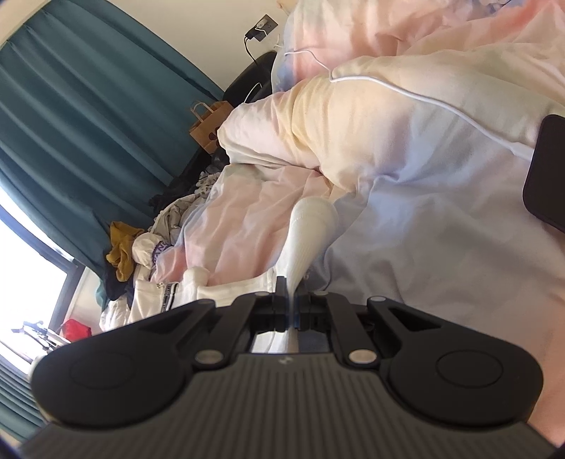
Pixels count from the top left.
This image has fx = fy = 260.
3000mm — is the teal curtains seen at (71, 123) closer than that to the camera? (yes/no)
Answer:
Yes
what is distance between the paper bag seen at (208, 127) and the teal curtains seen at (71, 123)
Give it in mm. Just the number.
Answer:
885
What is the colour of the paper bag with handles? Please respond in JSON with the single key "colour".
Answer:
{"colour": "brown"}
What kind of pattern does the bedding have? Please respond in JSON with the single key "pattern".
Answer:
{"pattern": "soft, blended patches of pastel colour, resembling tie-dye"}
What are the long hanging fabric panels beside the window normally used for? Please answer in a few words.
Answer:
Blocking light and providing privacy.
